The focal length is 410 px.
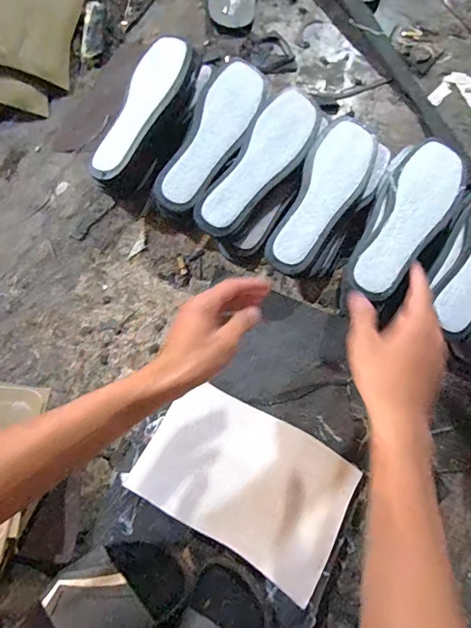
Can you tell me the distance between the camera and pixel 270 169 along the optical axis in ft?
1.895

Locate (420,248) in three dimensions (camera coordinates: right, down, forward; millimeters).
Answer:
(230, -81, 515)

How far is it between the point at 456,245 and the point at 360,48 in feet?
1.340

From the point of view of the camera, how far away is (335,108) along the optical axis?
2.232ft

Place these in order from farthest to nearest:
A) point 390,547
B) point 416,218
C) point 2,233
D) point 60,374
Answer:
point 2,233, point 60,374, point 416,218, point 390,547

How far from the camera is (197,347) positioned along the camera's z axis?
0.373m

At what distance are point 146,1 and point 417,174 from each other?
64.1cm

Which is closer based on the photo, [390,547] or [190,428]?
[390,547]

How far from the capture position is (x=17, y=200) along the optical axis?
0.682 metres

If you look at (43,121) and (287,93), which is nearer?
(287,93)

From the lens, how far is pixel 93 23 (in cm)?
76.6

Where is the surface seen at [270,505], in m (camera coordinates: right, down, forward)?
(0.044, 0.242, 0.522)

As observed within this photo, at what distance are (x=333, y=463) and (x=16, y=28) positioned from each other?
0.866 m

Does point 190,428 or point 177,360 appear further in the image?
point 190,428

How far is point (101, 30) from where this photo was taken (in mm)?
762

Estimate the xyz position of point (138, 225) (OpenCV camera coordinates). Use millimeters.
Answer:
(-147, -135, 627)

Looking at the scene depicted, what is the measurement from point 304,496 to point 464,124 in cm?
61.9

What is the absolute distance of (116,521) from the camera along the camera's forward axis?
51.1cm

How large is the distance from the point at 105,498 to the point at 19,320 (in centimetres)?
27.0

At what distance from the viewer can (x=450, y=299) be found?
496 millimetres

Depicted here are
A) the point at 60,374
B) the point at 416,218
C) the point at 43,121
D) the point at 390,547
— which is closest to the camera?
the point at 390,547

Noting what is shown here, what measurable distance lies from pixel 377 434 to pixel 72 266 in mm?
477

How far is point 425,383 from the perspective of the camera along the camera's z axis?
13.95 inches
